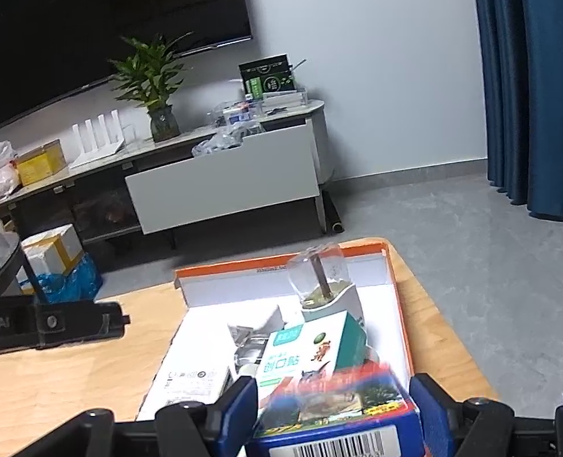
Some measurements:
Q1. How far is point column 130, row 106 from where the picture was taken?
A1. 66.5 inches

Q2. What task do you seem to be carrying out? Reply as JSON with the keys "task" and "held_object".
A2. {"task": "moving a small box into or out of an open box on the table", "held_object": "small colourful box with a barcode"}

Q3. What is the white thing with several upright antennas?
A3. It is a Wi-Fi router.

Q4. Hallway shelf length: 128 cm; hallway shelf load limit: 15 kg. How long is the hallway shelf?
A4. The hallway shelf is 128 cm long.

Q5. Seen from the camera, which is farther off, point column 468, row 64 or the blue card box near column 337, row 430?
A5. point column 468, row 64

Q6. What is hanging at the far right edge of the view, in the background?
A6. It is a dark blue curtain.

Q7. Distance of point column 103, row 360 from the lens?
A7. 16.7 inches

Q8. From where the camera stands, is point column 5, row 348 or the teal-and-white carton near column 311, row 346 closer?
A8. point column 5, row 348

